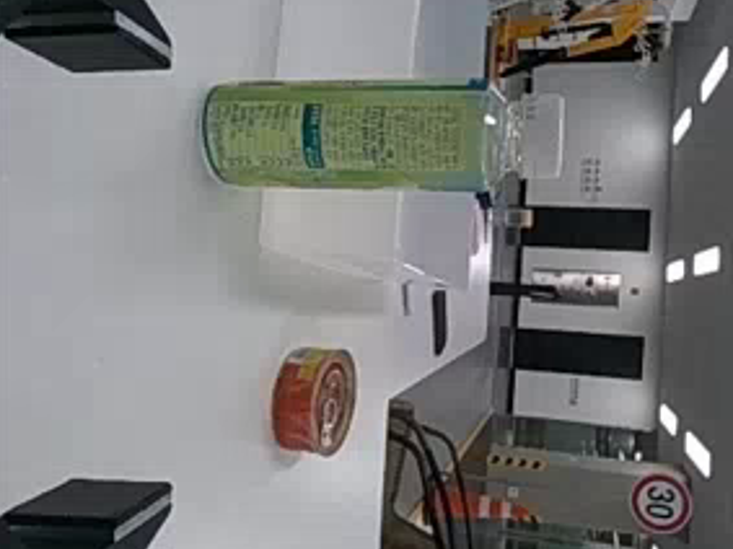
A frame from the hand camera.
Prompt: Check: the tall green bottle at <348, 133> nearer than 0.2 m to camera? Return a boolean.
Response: False

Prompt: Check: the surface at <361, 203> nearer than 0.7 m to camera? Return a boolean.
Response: True

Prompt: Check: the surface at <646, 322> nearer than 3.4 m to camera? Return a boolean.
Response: False

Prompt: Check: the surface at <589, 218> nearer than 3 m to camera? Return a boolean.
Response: False

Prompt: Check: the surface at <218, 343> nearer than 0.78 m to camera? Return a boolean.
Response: True

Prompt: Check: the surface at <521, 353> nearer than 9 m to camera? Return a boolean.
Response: True

